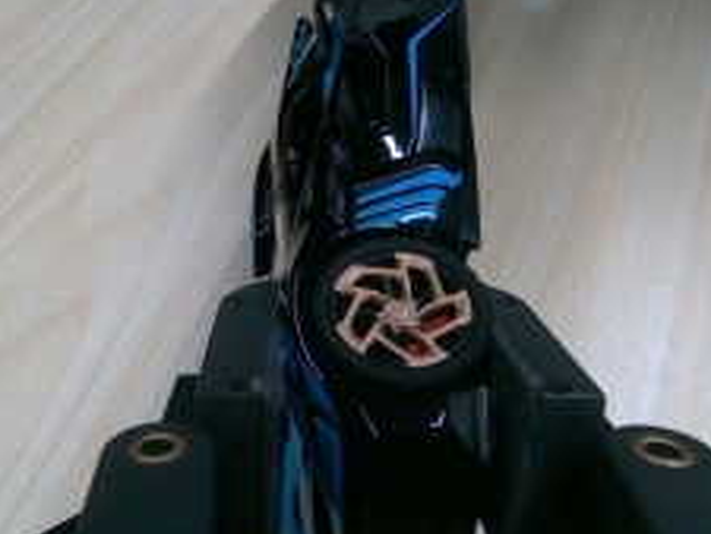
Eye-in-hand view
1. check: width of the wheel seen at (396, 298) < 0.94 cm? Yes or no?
no
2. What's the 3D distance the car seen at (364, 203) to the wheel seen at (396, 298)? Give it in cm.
1.5 cm
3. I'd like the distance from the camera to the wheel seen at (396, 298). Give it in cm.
8.0 cm
